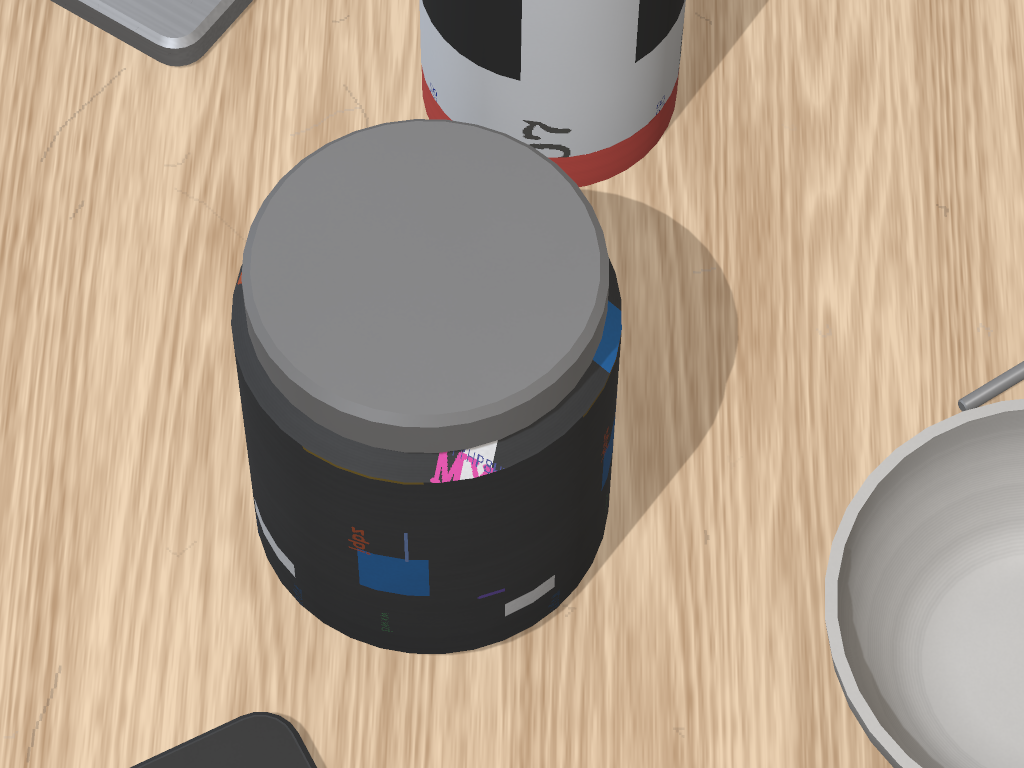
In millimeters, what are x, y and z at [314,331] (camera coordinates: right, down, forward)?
(-43, -11, 680)

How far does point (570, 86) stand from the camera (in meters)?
0.795

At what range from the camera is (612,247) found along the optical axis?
0.825 metres

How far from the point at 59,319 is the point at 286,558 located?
0.349 feet

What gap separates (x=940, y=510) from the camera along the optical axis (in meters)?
0.769

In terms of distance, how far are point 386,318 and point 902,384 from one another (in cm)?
17.7

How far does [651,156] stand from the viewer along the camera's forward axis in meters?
0.840

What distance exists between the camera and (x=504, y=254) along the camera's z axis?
691 mm

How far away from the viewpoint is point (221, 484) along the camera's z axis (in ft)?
2.584

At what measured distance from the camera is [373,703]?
0.757 m

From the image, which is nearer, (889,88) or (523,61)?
(523,61)

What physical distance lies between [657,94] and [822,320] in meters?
0.073

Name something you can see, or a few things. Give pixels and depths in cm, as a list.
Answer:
- jar (428, 383): 67.4 cm

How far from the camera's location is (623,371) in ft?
2.644

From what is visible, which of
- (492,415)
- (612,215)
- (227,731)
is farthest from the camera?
(612,215)

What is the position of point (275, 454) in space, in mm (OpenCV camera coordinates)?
(-53, 16, 706)

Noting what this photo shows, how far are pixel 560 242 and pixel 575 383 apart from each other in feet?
0.104

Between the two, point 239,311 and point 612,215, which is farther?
point 612,215
